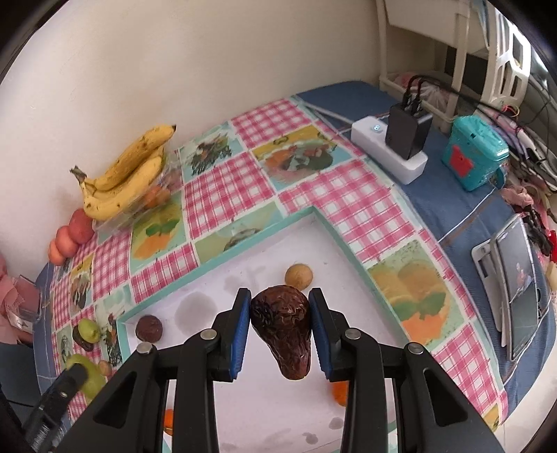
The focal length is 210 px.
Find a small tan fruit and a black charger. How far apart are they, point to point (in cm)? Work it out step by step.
Small tan fruit: at (298, 276), depth ≈ 18.9 cm
Black charger: at (400, 143), depth ≈ 20.3 cm
Difference in the image plane ≈ 19.3 cm
Depth difference = 20.3 - 18.9 = 1.4 cm
Distance = √(difference in the image plane² + depth difference²) = √(19.3² + 1.4²) = 19.4 cm
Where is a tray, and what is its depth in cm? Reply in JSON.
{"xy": [279, 411], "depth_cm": 15.5}
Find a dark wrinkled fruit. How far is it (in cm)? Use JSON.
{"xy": [284, 335], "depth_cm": 10.0}
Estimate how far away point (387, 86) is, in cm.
35.5
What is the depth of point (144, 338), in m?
0.192
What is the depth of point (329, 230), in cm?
20.4
